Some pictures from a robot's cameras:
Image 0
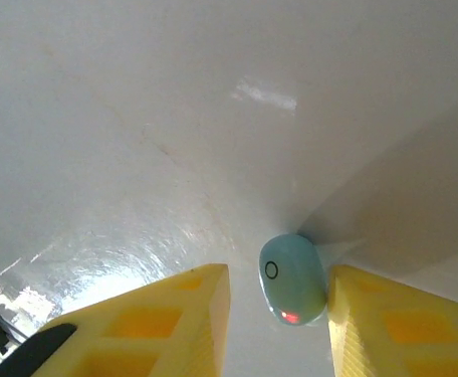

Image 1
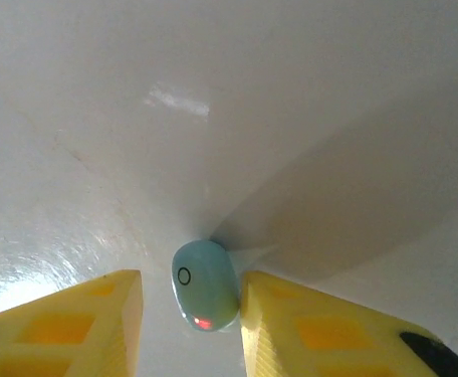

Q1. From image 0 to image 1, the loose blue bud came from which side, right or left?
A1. right

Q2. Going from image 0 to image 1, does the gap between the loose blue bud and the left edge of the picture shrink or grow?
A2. shrink

